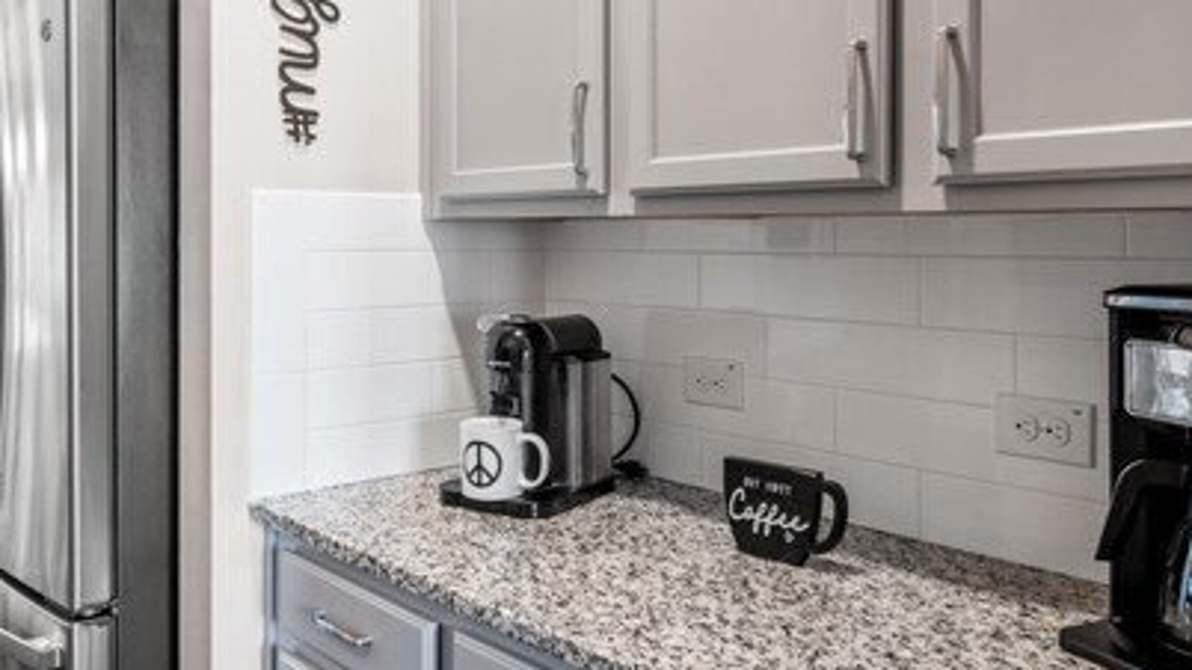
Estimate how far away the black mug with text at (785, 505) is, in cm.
148.9
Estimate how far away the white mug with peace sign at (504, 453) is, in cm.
174.2
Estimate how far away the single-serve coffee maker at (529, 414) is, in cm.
183.2
